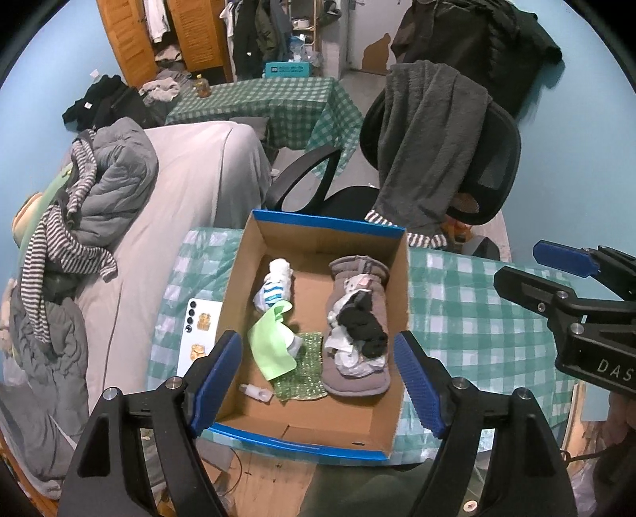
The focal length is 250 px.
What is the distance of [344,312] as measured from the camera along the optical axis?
0.942 feet

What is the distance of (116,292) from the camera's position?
67.3 cm

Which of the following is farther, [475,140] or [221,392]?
[475,140]

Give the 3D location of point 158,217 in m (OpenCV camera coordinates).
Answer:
(-0.608, -0.193, 0.784)

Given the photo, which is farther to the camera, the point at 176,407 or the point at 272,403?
the point at 272,403

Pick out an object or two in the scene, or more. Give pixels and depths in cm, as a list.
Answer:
- open cardboard box (238, 302): 34.0 cm
- green checked tablecloth (477, 318): 38.4 cm
- bed (179, 191): 82.9 cm
- green patterned mat (308, 370): 34.8 cm
- black sock (366, 322): 27.5 cm
- black office chair (477, 158): 49.6 cm

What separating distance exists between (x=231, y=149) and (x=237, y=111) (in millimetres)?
585

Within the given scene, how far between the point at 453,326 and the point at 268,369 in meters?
0.322

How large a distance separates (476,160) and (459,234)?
1.581 feet

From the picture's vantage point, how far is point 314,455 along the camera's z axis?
29.6 cm

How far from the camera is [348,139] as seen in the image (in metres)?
1.509

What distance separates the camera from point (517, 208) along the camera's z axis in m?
0.715

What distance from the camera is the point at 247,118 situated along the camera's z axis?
1287 millimetres

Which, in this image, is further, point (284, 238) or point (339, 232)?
point (284, 238)

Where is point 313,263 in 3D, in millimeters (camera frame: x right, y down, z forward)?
(-6, -7, 428)

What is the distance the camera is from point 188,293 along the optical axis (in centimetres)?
40.8

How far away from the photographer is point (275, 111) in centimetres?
126.9

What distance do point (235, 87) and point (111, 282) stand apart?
1.531 metres
